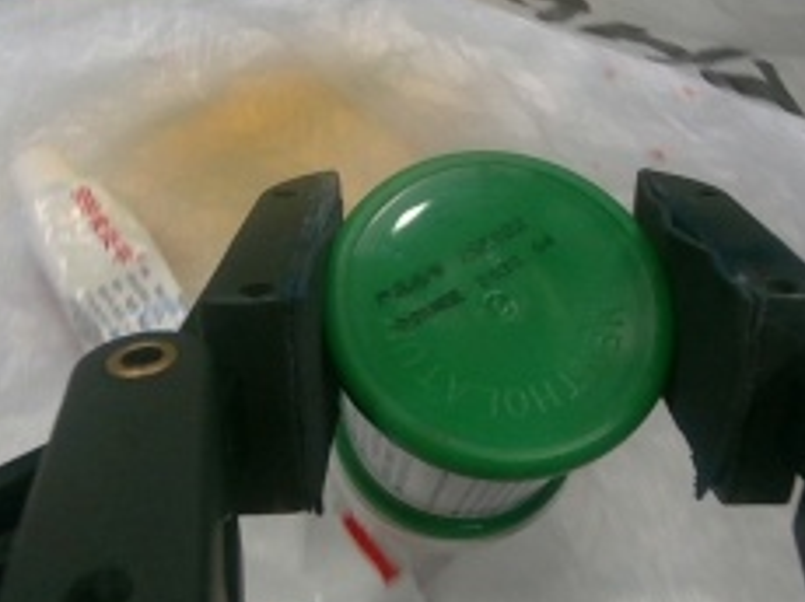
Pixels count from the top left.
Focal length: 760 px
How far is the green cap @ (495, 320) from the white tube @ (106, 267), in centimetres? Roughly 10.7 centimetres.
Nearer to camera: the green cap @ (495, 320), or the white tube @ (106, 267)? The green cap.
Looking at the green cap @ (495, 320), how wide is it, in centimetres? Roughly 3.7 centimetres.
